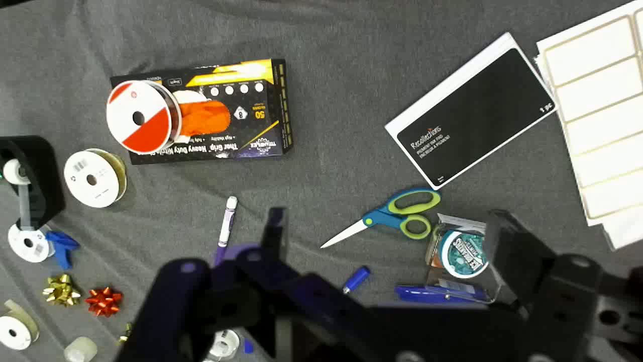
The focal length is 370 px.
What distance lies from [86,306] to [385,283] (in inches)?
23.19

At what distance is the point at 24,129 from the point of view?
24.66 inches

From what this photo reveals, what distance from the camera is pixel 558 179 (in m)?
0.534

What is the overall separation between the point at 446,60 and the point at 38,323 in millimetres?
923

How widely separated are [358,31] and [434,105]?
0.483 ft

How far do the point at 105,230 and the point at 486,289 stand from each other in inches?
25.62

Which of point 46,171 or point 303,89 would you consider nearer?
point 303,89

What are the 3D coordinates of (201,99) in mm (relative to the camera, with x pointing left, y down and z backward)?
(166, -115, -511)

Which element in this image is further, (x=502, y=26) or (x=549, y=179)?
(x=549, y=179)

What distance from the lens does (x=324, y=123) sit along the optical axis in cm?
55.5

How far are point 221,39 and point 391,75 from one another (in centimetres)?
25.1

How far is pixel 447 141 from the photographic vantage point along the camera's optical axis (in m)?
0.532

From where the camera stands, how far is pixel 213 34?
21.08 inches

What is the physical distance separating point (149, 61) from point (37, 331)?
633 mm

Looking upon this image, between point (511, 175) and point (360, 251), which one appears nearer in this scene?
point (511, 175)

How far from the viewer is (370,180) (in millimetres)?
573

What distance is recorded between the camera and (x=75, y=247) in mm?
681

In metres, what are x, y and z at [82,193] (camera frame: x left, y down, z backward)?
(0.405, 0.019, -0.626)

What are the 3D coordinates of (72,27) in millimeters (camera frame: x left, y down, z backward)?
(378, -236, -561)

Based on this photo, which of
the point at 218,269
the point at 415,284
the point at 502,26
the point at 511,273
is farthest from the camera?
the point at 415,284

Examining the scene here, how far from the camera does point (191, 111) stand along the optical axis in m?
0.518

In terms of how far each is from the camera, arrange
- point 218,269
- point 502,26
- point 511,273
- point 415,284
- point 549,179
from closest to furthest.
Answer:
point 218,269 < point 511,273 < point 502,26 < point 549,179 < point 415,284

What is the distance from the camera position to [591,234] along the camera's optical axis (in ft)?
1.815
